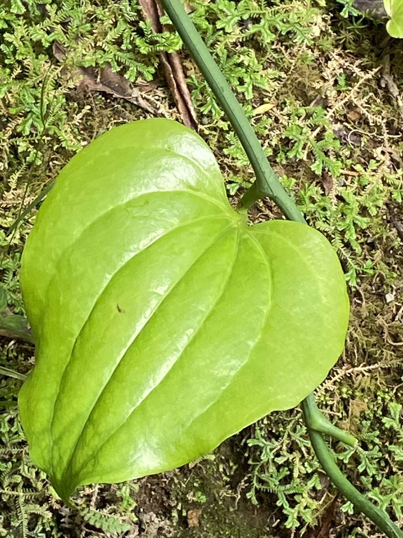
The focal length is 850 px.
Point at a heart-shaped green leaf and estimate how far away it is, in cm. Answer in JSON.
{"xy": [164, 310], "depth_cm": 27.7}
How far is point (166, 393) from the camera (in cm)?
26.9
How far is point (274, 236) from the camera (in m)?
0.30
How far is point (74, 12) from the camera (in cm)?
40.3
